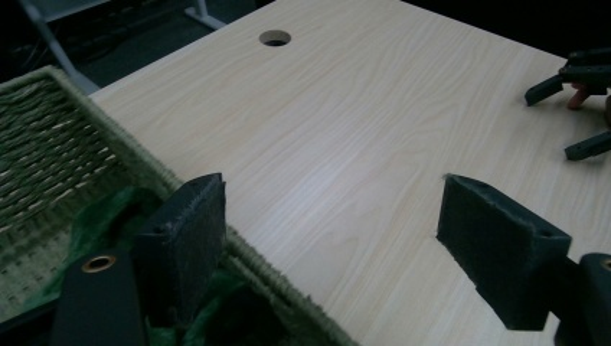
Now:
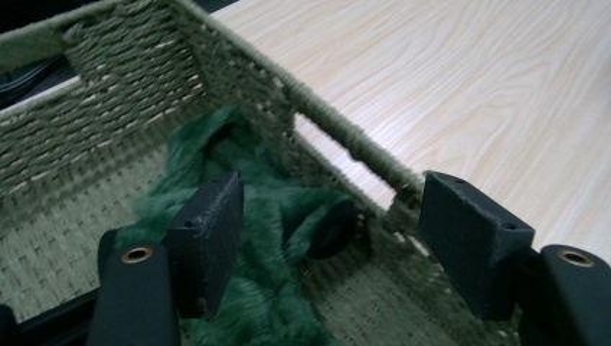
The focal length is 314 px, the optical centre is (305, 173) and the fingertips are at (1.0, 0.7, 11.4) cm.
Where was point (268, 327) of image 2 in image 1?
out of view
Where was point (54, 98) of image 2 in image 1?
out of view
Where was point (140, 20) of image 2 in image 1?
[28, 106]
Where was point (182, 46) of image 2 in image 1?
[84, 123]
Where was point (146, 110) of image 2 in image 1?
[51, 189]
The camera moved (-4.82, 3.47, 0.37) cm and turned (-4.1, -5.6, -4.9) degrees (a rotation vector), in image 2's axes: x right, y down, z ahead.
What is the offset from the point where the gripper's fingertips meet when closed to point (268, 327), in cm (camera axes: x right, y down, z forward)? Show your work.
Same point in image 1: out of view, so can't triangulate
Estimated depth ≈ 16.0 cm
Right of the camera = (x - centre x) · depth / focal length = (268 - 305) · 16.0 / 314 = -1.9 cm
Down from the camera = (y - centre y) · depth / focal length = (327 - 173) · 16.0 / 314 = 7.8 cm
From the fingertips = (right, down, depth) - fingertips = (-1.9, 7.8, 16.0) - (1.0, 0.7, 11.4) = (-2.9, 7.1, 4.6) cm
Between the fingers? no
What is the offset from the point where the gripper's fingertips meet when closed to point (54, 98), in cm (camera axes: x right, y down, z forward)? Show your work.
Same point in image 1: out of view, so can't triangulate
Estimated depth ≈ 23.8 cm
Right of the camera ≈ -19.3 cm
Down from the camera ≈ -5.7 cm
From the fingertips = (right, down, depth) - fingertips = (-19.3, -5.7, 23.8) - (1.0, 0.7, 11.4) = (-20.3, -6.4, 12.4) cm
Between the fingers? no
